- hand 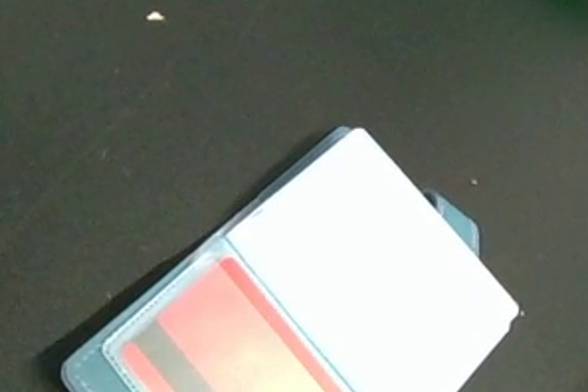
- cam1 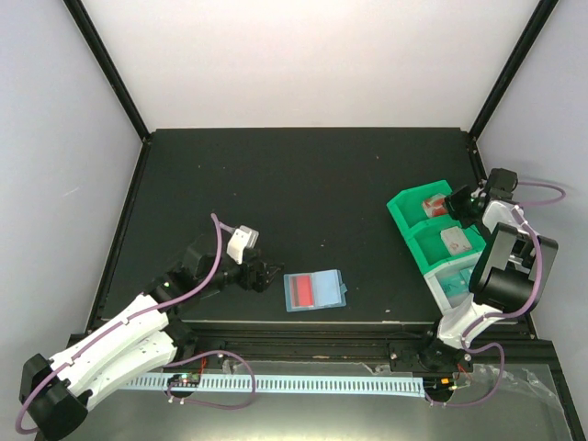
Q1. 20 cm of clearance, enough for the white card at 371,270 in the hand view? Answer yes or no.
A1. Yes.

